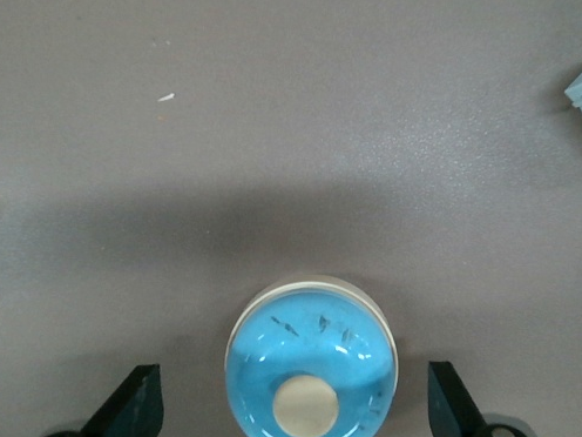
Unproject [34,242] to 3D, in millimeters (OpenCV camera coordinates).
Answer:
(-100, 9, 184)

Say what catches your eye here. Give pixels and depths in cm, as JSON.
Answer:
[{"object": "bell", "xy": [311, 370], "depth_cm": 14.1}]

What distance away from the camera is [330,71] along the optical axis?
0.559 feet

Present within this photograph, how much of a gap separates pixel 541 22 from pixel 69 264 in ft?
0.67

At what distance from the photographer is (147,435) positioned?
0.14 m

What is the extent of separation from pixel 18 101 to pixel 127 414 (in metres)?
0.13

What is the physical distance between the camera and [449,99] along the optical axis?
16.7cm

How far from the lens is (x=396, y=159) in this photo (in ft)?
0.56

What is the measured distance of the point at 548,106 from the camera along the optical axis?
163 mm

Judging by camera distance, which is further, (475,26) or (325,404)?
(475,26)

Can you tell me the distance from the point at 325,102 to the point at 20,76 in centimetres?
11.9

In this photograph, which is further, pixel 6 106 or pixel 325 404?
pixel 6 106

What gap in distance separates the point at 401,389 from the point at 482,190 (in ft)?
0.27

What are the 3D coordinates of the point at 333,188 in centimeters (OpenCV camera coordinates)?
(1.7, -1.1, 17.2)

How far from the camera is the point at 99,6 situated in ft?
0.58

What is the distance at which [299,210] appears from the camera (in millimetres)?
174

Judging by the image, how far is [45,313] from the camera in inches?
7.28
